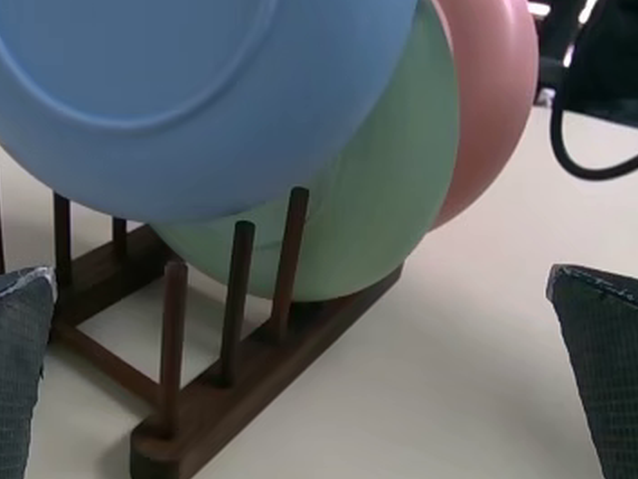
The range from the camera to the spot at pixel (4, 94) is 22.4 centimetres.
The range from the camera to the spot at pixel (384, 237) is 30.1 centimetres.
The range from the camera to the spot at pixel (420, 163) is 28.2 centimetres.
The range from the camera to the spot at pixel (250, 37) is 20.4 centimetres.
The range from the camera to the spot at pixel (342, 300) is 34.9 centimetres.
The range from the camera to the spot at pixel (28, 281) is 8.9 centimetres.
